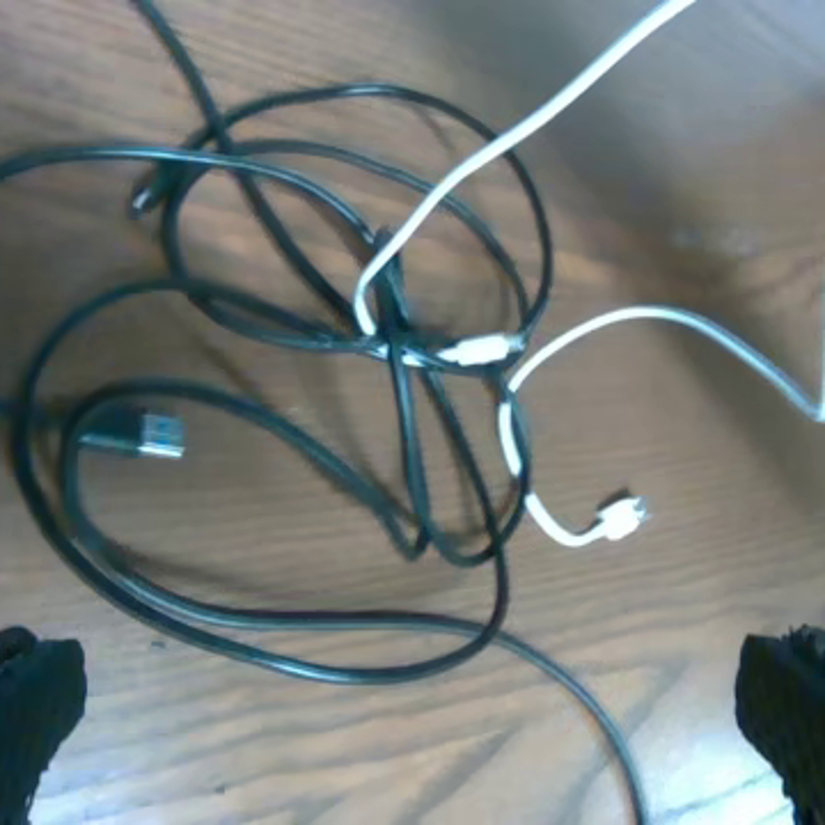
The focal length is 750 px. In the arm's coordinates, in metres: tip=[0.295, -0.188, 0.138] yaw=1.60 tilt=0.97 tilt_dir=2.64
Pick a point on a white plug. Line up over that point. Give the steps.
White plug: at (624, 514)
Spot straight below the gripper: (98, 670)
Error right in the picture ~ 0.226 m
Error up in the picture ~ 0.072 m
Picture right, in the arm's axes = (cos(yaw), sin(yaw)) = (cos(1.60), sin(1.60)) = (-0.029, 1.000)
Picture up, in the arm's axes = (-sin(yaw), cos(yaw)) = (-1.000, -0.029)
Move = error right * picture right + error up * picture up = 0.226 * (-0.029, 1.000) + 0.072 * (-1.000, -0.029) = (-0.079, 0.224) m
Target = tip + move = (0.295, -0.188) + (-0.079, 0.224) = (0.216, 0.036) m
Distance to move = sqrt((-0.079)**2 + 0.224**2) = 0.238 m
Lined up to begin with (within 0.02 m)? 0.238 >= 0.02, so no
